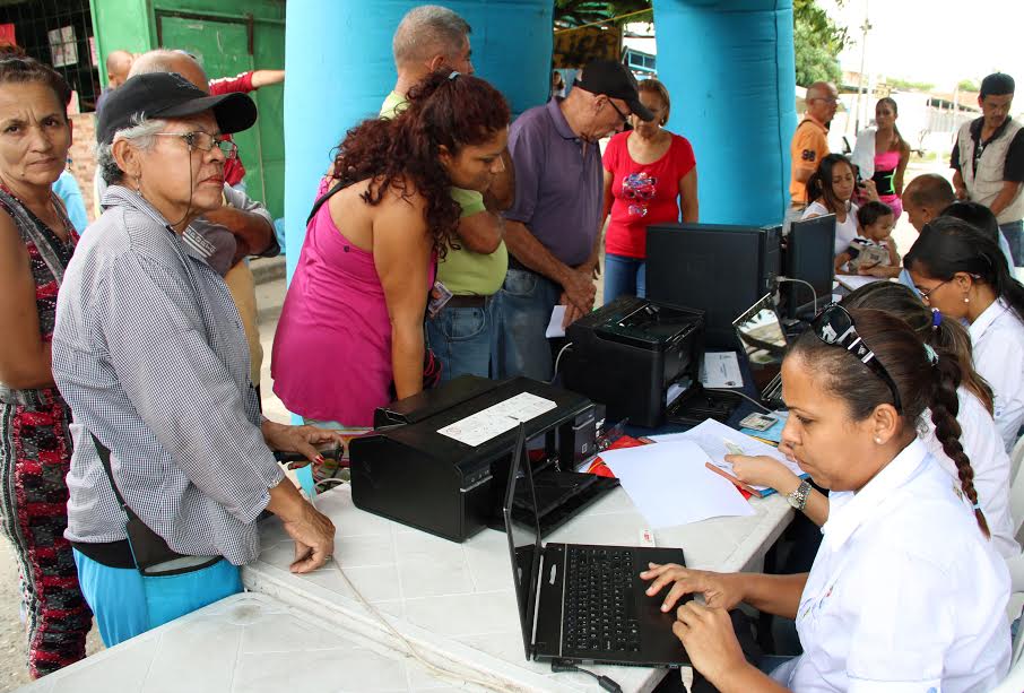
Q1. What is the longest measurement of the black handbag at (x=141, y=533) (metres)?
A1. 0.25

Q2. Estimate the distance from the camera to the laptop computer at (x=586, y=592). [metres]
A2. 1.70

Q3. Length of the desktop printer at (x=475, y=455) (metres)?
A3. 0.44

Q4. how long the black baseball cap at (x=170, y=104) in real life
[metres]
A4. 0.23

